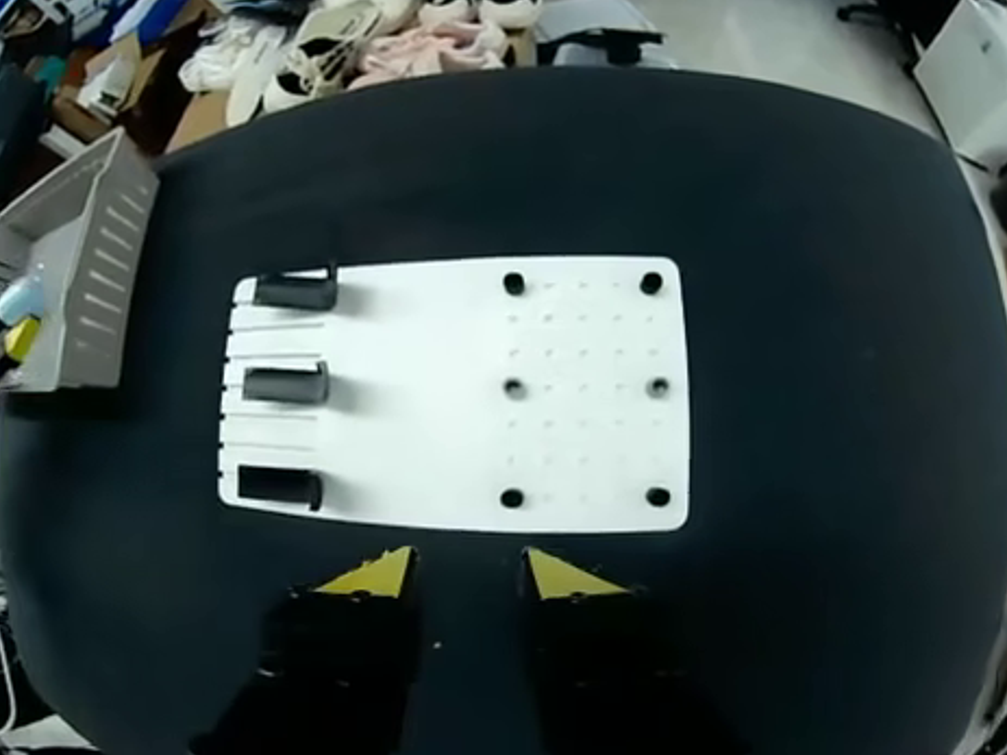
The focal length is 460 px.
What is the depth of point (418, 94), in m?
0.314
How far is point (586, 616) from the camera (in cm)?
8.1
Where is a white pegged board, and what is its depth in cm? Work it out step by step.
Pixel: (592, 397)
Edges: (453, 262), (453, 529)
Size in pixels = 529 - 262 = 267 px
Physical size: about 15.8 cm
Distance = focal length * physical size / size in pixels = 460 * 15.8 / 267 = 27.2 cm
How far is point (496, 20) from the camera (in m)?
0.568
